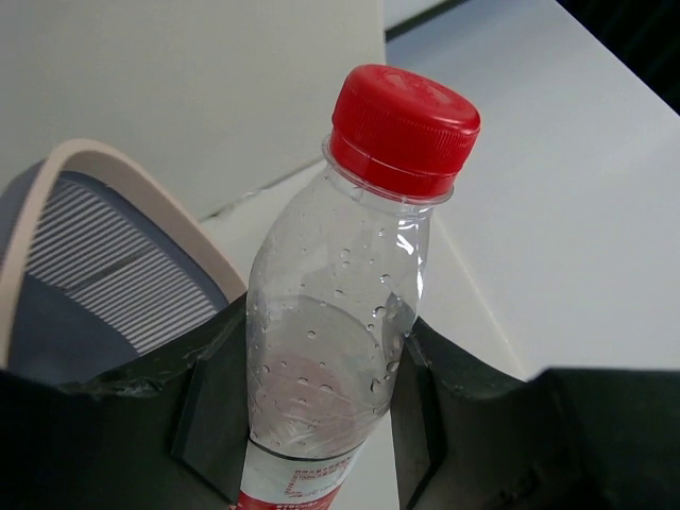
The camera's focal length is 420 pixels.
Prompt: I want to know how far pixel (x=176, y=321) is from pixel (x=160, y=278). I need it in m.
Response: I get 0.043 metres.

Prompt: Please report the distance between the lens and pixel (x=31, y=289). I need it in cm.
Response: Looks like 27.6 centimetres.

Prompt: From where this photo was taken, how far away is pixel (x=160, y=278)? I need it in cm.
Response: 32.7 centimetres or so.

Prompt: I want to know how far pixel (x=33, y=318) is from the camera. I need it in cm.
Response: 28.8 centimetres or so.

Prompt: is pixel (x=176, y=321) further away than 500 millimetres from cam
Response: No

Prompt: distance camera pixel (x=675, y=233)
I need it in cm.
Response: It's roughly 52.6 centimetres from the lens.

